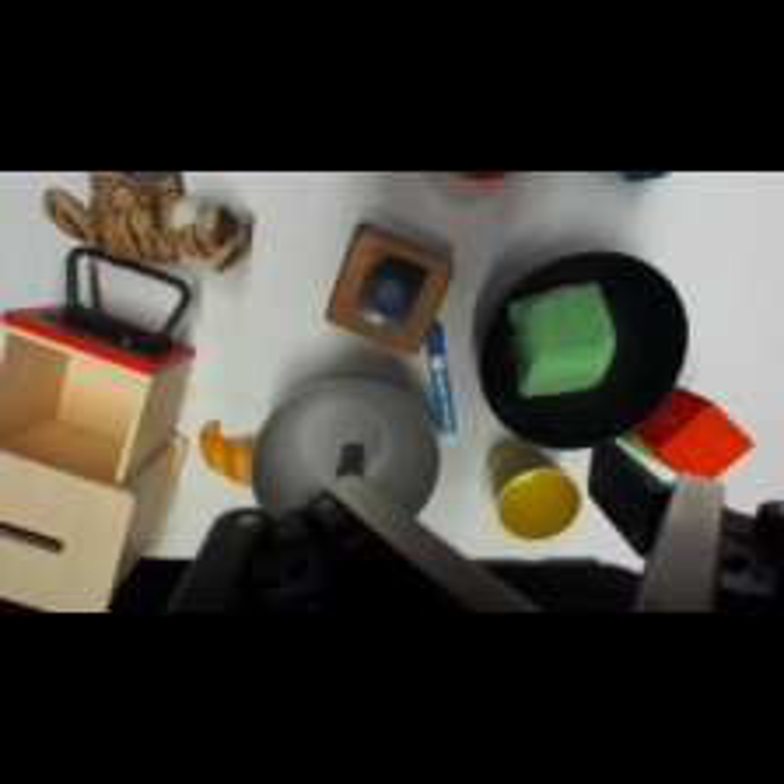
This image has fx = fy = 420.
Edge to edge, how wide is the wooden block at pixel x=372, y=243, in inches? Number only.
3.3
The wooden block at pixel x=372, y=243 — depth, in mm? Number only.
349
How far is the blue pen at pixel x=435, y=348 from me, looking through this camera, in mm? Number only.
406
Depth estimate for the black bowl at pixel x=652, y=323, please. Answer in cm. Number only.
37.2
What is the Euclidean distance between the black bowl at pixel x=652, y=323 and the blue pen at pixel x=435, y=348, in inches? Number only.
7.5
